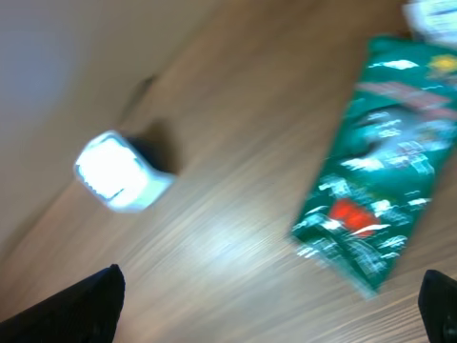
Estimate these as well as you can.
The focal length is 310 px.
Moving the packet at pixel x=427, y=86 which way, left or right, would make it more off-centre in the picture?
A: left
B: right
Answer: B
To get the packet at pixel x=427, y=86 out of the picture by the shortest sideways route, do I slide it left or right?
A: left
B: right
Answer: B
